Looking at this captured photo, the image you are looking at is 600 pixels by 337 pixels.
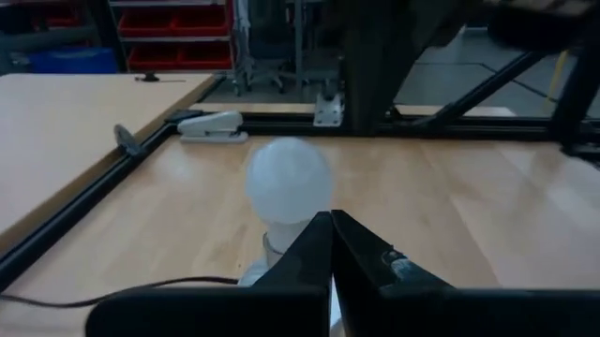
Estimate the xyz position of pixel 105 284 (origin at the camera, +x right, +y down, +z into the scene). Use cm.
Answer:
(-19.1, 11.0, 29.1)

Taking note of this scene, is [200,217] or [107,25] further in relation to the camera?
[107,25]

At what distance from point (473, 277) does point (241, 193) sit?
11.47 inches

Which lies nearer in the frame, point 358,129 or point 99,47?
point 358,129

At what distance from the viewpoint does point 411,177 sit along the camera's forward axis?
0.452 m

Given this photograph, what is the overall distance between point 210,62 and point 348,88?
377.3 cm

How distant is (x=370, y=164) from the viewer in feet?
1.596

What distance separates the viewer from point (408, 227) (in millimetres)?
357

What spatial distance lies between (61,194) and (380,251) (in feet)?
1.639

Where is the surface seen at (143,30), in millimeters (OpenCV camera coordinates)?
(-1798, -1600, 3410)

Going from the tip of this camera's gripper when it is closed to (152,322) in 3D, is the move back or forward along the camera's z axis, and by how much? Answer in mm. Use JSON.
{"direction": "back", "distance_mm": 74}

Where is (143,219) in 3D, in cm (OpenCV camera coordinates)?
(-19.7, 6.0, 37.4)

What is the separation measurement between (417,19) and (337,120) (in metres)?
0.454

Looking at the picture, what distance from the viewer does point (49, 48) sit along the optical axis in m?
3.305

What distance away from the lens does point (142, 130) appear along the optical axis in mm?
611

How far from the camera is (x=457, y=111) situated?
1.736 ft

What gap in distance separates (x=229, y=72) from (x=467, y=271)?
141.92 inches

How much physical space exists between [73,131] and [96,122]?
5.3 centimetres

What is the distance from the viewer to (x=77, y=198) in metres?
0.385

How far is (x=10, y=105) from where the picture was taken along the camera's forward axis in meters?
0.750

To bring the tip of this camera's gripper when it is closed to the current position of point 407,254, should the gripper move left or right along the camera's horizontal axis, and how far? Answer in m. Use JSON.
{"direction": "right", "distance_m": 0.101}

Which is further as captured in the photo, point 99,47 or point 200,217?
point 99,47

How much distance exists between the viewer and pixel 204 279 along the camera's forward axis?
29.5cm

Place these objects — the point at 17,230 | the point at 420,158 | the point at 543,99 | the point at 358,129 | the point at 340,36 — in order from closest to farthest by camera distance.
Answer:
the point at 358,129 → the point at 340,36 → the point at 17,230 → the point at 420,158 → the point at 543,99

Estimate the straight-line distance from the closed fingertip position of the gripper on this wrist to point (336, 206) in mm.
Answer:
287

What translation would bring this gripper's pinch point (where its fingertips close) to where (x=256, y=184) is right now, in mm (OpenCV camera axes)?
(-39, -10, 84)

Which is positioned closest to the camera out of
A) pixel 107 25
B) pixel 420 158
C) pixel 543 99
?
pixel 420 158
